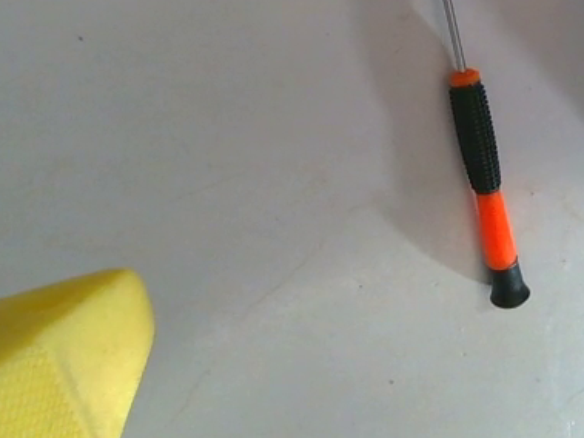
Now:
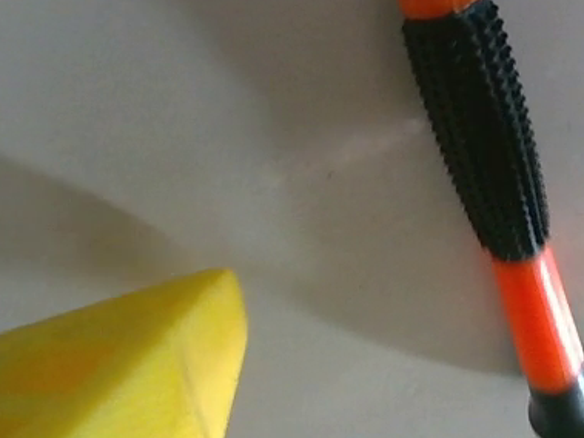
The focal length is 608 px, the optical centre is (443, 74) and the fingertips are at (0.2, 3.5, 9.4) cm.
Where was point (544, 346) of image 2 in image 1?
[498, 241]
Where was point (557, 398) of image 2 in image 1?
[503, 272]
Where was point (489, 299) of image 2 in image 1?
[471, 227]
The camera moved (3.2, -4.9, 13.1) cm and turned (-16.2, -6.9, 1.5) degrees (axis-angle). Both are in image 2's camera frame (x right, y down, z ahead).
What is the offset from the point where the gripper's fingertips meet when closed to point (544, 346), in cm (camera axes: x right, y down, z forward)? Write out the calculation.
Same point in image 1: (498, 241)
Lens distortion: small
With the camera's turn undone = (498, 241) rotated by (16.2, 6.9, -1.5) degrees = (572, 64)
Parallax in y = 64 - 346 = -282 px
Pixels from centre = 64 - 74 = -10 px
Depth = (focal length * move down - pixels from centre * move ahead) / parallax = (608 * (-4.9) - (-10) * 13.1) / (-282) = (-2979.2 - (-131)) / (-282) = -2848.2 / (-282) = 10.1 cm
Right of the camera = (x - centre x) * depth / focal length = (544 - 443) * 10.1 / 608 = 1.7 cm
Down from the camera = (y - centre y) * depth / focal length = (346 - 74) * 10.1 / 608 = 4.5 cm
From the fingertips = (right, down, depth) - fingertips = (1.7, 4.5, 10.1) - (0.2, 3.5, 9.4) = (1.5, 1.0, 0.7) cm
Between the fingers? maybe
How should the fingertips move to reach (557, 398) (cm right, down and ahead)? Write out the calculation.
Same point in image 1: (503, 272)
Lens distortion: small
With the camera's turn undone = (503, 272) rotated by (16.2, 6.9, -1.5) degrees = (577, 93)
Parallax in y = 93 - 398 = -305 px
Pixels from centre = 93 - 74 = 19 px
Depth = (focal length * move down - pixels from centre * move ahead) / parallax = (608 * (-4.9) - 19 * 13.1) / (-305) = (-2979.2 - 248.9) / (-305) = -3228.1 / (-305) = 10.6 cm
Right of the camera = (x - centre x) * depth / focal length = (557 - 443) * 10.6 / 608 = 2.0 cm
Down from the camera = (y - centre y) * depth / focal length = (398 - 74) * 10.6 / 608 = 5.6 cm
From the fingertips = (right, down, depth) - fingertips = (2.0, 5.6, 10.6) - (0.2, 3.5, 9.4) = (1.8, 2.1, 1.2) cm
Between the fingers? no
